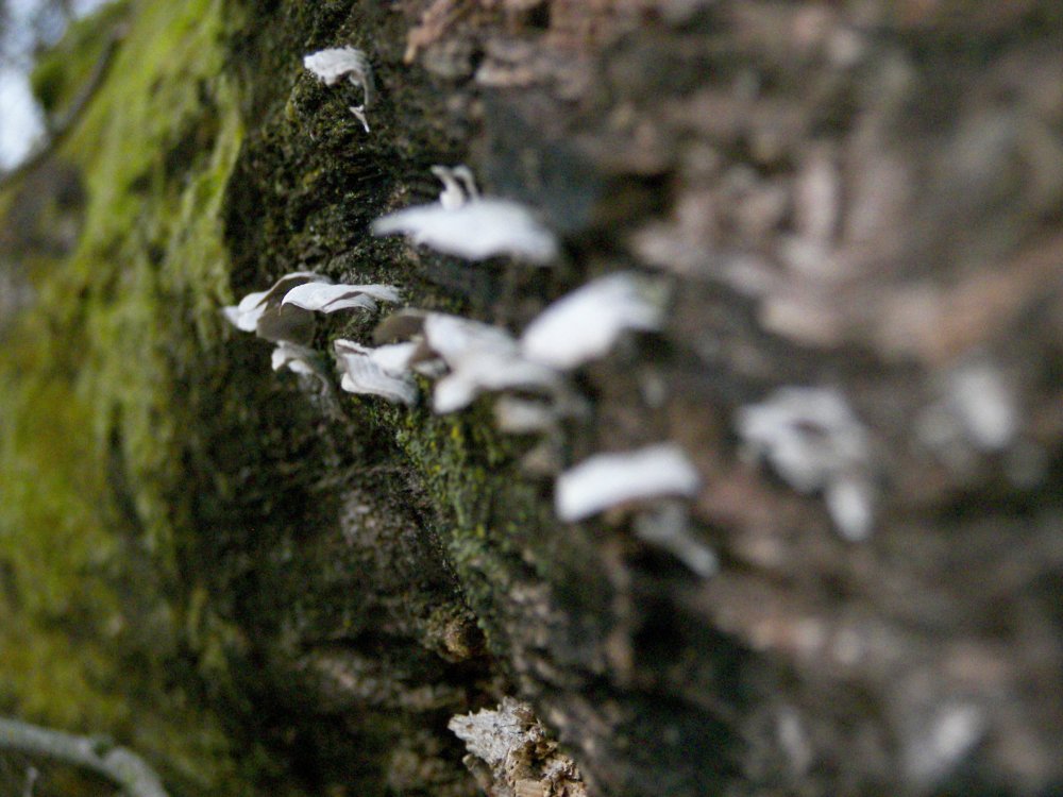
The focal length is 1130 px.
Looking at this photo, what's the depth of the point at (x=738, y=544), in meters? Leave out the unit.
0.118
Any idea how far the white fungus cluster located at (x=543, y=360) is from the small white mushroom located at (x=471, y=359), in meters? Leave out the unit.
0.008
Checking: how far is the small white mushroom located at (x=471, y=359) from my camera right now, in meters? Leave out the unit.
0.125
Between the point at (x=738, y=544) and the point at (x=639, y=416), how far is it, in meters? Leave out the unit.
0.017
Can you tell how far the white fungus cluster located at (x=543, y=360) is from the camera, in meters? Leave out the unit.
0.122
Depth of the point at (x=668, y=149) from the viewer, in meters? Leave out the unit.
0.119
How far from the camera would you say the point at (x=639, y=416) is, in meters? Leave out the unit.
0.122
